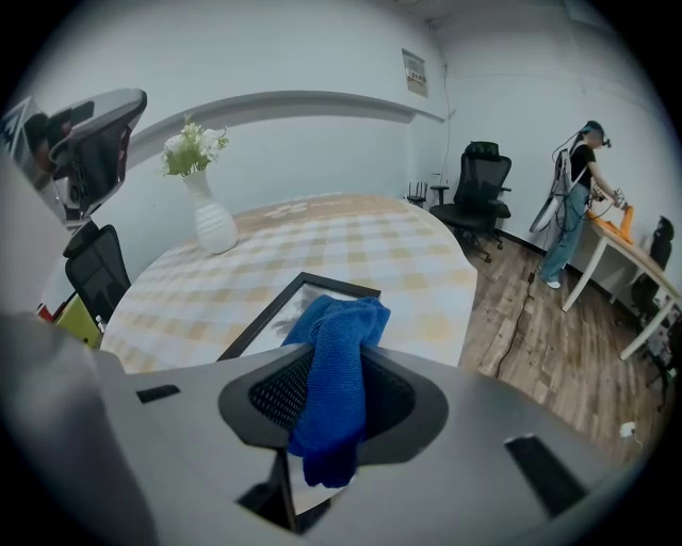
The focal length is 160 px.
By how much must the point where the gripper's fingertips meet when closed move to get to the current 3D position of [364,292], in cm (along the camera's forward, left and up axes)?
(8.3, -3.7, 2.3)

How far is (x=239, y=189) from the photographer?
1.017m

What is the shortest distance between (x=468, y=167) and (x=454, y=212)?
0.564 meters

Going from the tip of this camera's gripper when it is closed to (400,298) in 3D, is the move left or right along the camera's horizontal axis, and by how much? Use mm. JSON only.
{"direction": "right", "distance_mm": 78}

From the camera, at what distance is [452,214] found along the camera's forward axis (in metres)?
1.181

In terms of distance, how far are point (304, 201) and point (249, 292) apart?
593 millimetres

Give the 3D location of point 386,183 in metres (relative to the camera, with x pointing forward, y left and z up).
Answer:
(1.689, -0.535, 0.963)

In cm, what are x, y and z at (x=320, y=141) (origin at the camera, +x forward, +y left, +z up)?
(114.6, 16.4, 106.5)

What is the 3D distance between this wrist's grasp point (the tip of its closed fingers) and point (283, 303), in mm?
101

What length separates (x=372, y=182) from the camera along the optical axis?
5.219ft

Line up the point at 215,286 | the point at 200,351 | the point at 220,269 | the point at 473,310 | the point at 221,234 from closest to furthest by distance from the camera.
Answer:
1. the point at 200,351
2. the point at 215,286
3. the point at 220,269
4. the point at 221,234
5. the point at 473,310

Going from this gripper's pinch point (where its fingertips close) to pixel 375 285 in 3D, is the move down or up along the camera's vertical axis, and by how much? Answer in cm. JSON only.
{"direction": "up", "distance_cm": 3.0}

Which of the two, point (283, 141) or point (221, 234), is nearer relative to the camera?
point (221, 234)

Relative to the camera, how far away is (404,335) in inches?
5.58

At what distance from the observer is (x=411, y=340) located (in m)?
0.136

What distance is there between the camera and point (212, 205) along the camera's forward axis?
30.0cm

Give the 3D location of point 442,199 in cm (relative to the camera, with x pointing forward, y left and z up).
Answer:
(140.8, -105.3, 69.2)

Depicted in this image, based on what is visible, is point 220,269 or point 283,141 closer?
point 220,269

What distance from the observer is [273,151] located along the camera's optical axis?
101.7 centimetres

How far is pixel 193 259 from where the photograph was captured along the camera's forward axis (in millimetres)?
353

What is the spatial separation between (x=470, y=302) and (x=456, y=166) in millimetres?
2616

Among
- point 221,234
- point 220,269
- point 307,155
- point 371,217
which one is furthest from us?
point 307,155

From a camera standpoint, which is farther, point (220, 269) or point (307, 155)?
point (307, 155)

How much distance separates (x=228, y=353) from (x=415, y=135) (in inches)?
93.94

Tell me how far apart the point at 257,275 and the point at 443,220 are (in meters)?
1.432

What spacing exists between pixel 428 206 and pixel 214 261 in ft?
8.283

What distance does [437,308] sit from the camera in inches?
6.26
